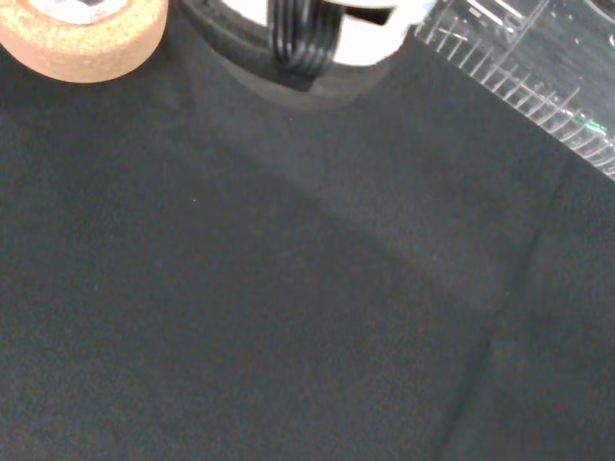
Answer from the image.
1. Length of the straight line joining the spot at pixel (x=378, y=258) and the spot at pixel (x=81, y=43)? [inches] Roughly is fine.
I get 7 in.
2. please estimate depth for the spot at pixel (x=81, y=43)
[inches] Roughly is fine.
Maybe 10 in.
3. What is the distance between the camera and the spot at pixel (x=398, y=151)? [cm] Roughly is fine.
31 cm, roughly.
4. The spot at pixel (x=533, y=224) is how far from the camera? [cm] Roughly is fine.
Approximately 32 cm.
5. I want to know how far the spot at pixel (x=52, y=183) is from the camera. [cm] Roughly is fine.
It's about 26 cm away.
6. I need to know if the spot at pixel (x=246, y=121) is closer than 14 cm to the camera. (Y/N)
N.
